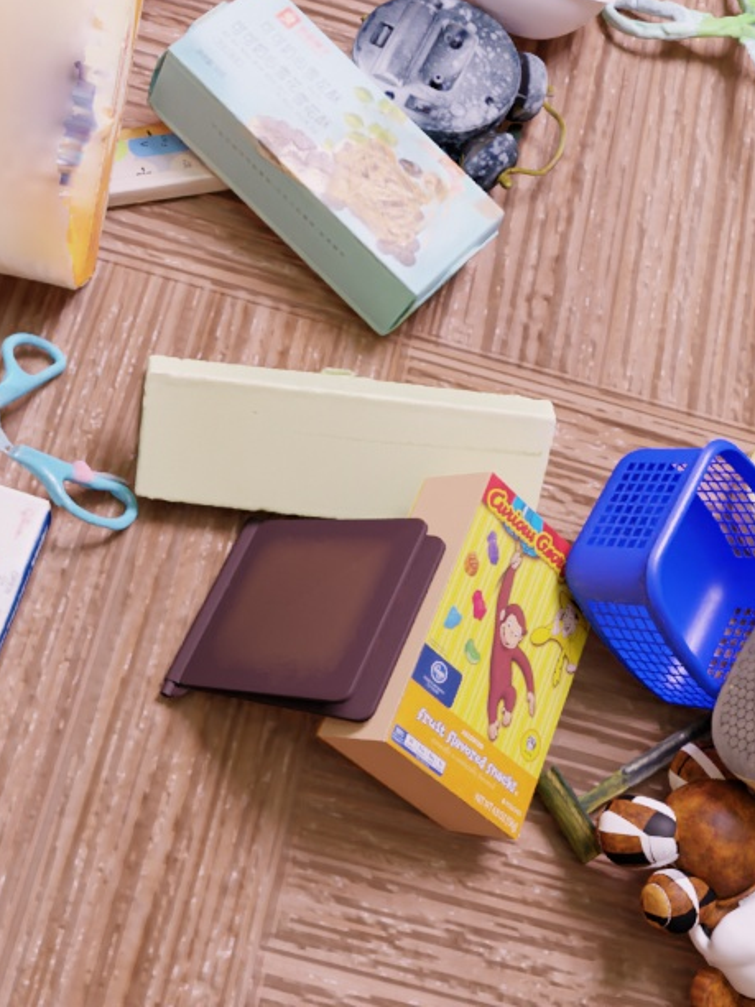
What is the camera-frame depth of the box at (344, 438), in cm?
69.7
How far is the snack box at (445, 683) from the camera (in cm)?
64.6
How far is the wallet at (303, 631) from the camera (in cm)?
64.0
